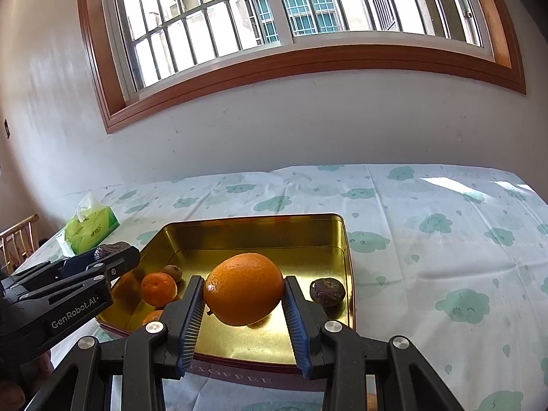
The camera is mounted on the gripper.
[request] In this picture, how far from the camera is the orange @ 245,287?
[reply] It's roughly 10.1cm from the lens.
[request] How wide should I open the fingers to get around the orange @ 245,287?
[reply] About 3.7cm, judging by the image.
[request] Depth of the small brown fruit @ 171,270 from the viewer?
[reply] Roughly 27.2cm.
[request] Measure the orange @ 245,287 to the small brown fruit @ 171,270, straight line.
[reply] I'd say 19.5cm.
